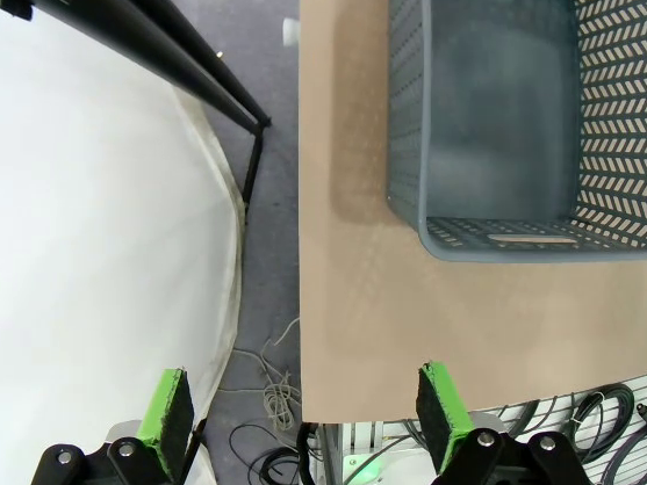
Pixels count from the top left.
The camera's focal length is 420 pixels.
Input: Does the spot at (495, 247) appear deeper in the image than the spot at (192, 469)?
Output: No.
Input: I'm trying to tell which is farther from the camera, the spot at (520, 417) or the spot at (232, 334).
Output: spot at (232, 334)
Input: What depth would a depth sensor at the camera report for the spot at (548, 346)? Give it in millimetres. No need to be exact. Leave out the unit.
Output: 410
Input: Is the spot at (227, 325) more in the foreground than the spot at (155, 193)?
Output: No.
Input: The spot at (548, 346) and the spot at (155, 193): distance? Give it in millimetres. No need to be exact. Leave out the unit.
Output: 610
